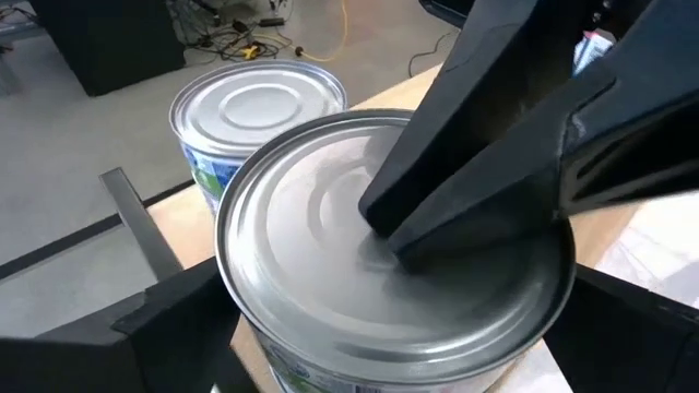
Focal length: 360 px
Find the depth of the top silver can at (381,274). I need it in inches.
3.0 inches, roughly.
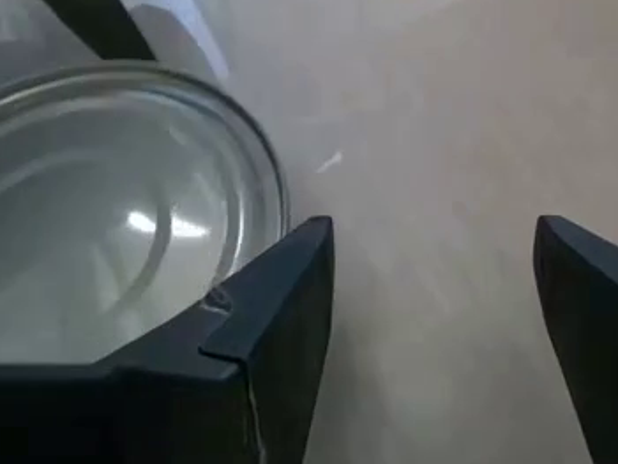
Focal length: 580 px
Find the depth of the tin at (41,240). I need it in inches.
4.7 inches, roughly.
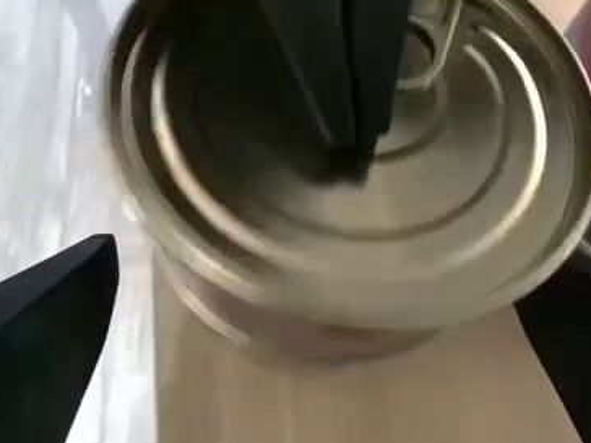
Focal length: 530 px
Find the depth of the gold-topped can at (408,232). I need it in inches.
3.2 inches, roughly.
